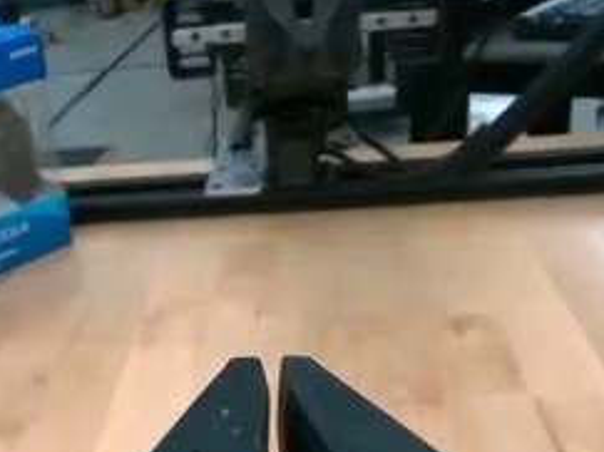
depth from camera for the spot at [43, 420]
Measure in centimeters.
44.5
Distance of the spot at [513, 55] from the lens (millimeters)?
978
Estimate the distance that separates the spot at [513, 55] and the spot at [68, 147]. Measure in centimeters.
310.7
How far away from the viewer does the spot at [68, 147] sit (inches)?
148.3
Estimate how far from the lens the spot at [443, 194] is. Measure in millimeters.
730
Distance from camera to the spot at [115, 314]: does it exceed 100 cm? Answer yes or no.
No.
